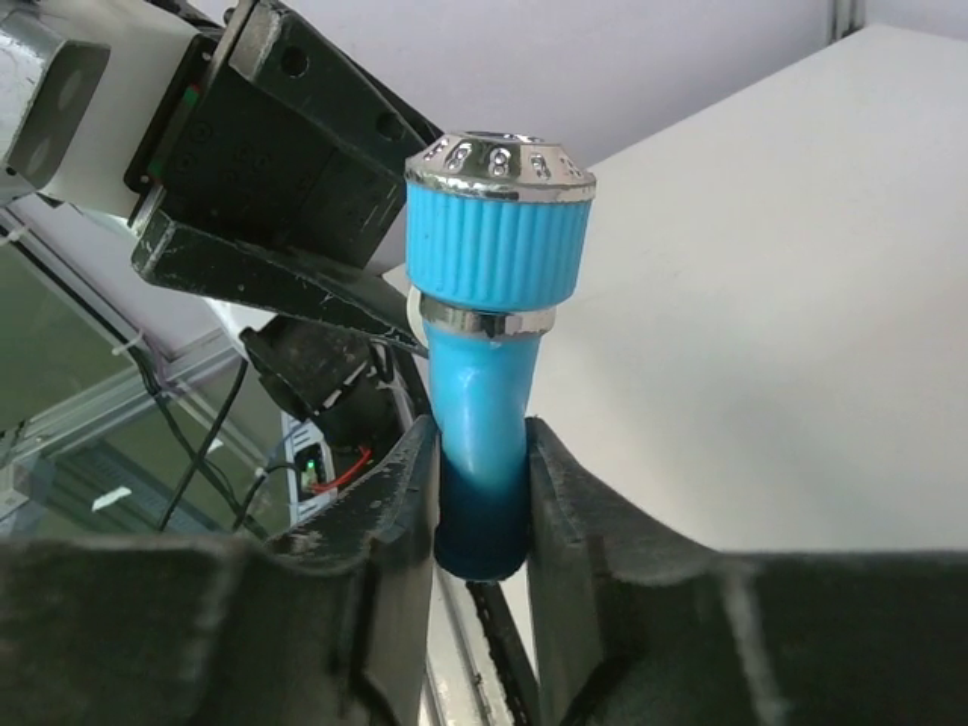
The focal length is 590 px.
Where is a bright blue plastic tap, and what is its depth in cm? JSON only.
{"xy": [499, 203], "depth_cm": 9.9}
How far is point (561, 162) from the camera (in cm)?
10.4
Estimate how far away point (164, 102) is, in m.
0.163
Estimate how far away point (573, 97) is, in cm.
74.8
